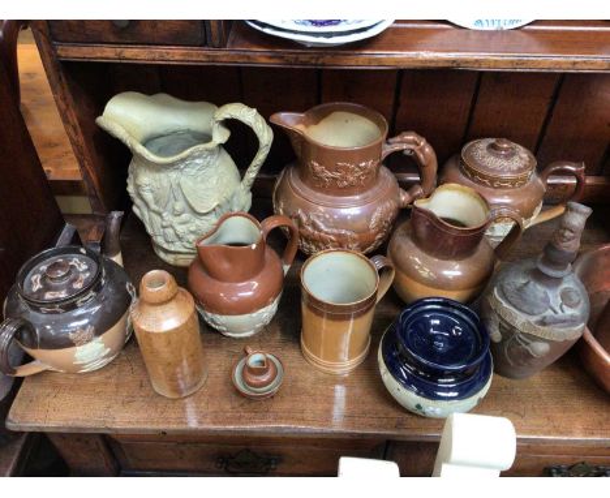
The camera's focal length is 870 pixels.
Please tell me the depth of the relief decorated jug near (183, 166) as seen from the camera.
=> ~1.23 meters
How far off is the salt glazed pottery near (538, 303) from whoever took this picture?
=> ~1.14 meters
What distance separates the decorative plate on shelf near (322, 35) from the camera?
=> ~1.12 meters
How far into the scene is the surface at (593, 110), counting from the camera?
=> ~1.36 meters
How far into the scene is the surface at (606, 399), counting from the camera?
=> ~1.20 meters
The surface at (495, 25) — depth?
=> ~1.18 meters
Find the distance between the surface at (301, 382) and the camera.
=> ~1.22 meters
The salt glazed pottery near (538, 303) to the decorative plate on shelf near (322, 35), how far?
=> ~0.45 meters
